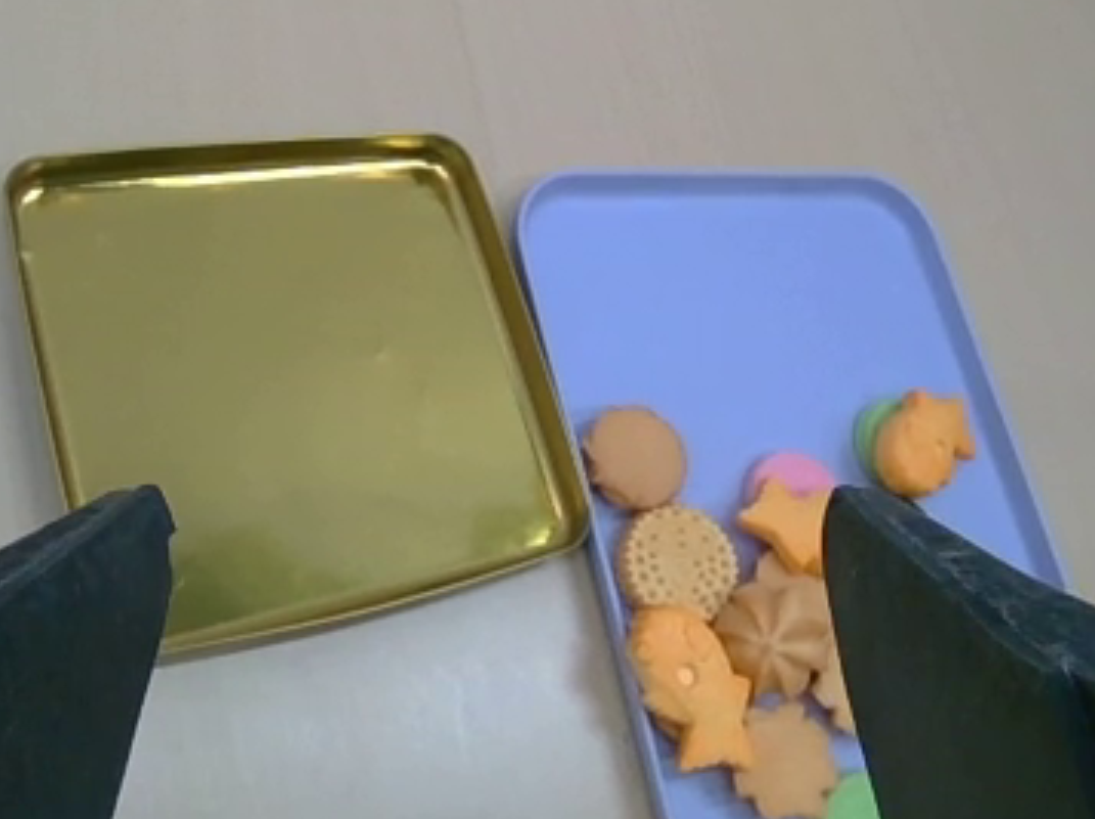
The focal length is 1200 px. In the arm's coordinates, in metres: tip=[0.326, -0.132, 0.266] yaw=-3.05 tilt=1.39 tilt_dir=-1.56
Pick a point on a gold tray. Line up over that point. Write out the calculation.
Gold tray: pixel (283, 332)
Where the gripper would land: (196, 804)
Gap right in the image ≈ 0.010 m
Gap up in the image ≈ 0.159 m
Image right, in the arm's axes = (cos(yaw), sin(yaw)) = (cos(-3.05), sin(-3.05)) = (-0.996, -0.091)
Image up, in the arm's axes = (-sin(yaw), cos(yaw)) = (0.091, -0.996)
Move = gap right · image right + gap up · image up = 0.010 · (-0.996, -0.091) + 0.159 · (0.091, -0.996) = (0.005, -0.159) m
Target = tip + move = (0.326, -0.132) + (0.005, -0.159) = (0.331, -0.291) m
Length of the move = √(0.005² + (-0.159)²) = 0.159 m
Already lined up (within 0.02 m)? 0.159 ≥ 0.02, so no
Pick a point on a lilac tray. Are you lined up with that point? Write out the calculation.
Lilac tray: pixel (740, 302)
Where the gripper would land: (196, 804)
Gap right in the image ≈ 0.200 m
Gap up in the image ≈ 0.215 m
Image right, in the arm's axes = (cos(yaw), sin(yaw)) = (cos(-3.05), sin(-3.05)) = (-0.996, -0.091)
Image up, in the arm's axes = (-sin(yaw), cos(yaw)) = (0.091, -0.996)
Move = gap right · image right + gap up · image up = 0.200 · (-0.996, -0.091) + 0.215 · (0.091, -0.996) = (-0.180, -0.232) m
Target = tip + move = (0.326, -0.132) + (-0.180, -0.232) = (0.146, -0.364) m
Length of the move = √((-0.180)² + (-0.232)²) = 0.294 m
Lined up (within 0.02 m)? 0.294 ≥ 0.02, so no
